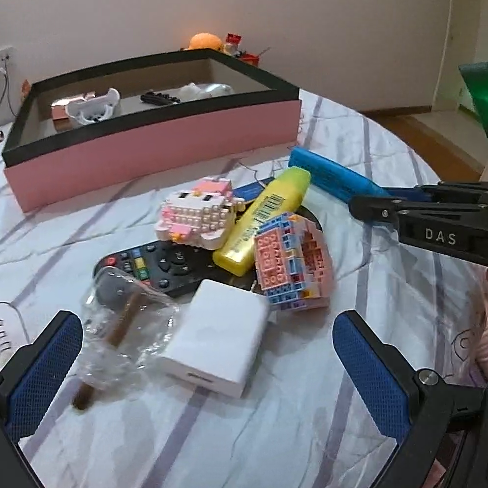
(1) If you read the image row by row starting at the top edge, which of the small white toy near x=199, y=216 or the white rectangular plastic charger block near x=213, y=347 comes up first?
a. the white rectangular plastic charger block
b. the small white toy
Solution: b.
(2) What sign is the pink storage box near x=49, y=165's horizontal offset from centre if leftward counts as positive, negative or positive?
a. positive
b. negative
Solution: a.
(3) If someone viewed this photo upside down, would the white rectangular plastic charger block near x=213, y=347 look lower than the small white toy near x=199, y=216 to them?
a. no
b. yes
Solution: a.
